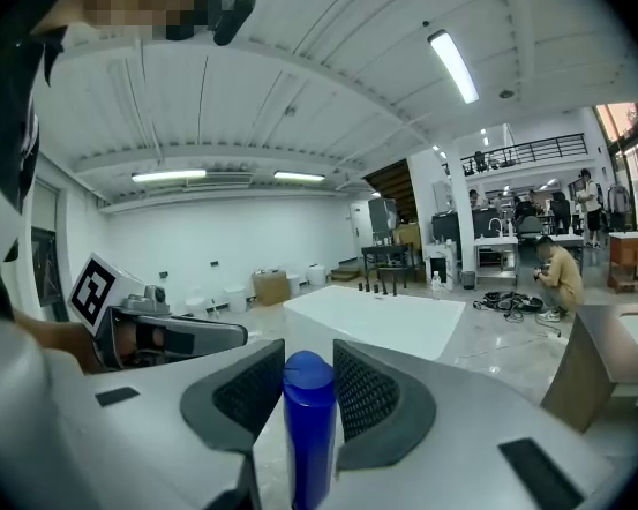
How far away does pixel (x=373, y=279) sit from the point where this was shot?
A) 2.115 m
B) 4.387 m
B
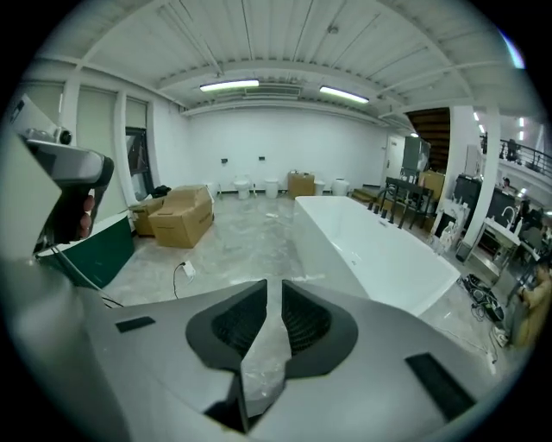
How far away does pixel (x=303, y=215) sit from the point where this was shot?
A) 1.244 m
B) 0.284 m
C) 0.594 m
A
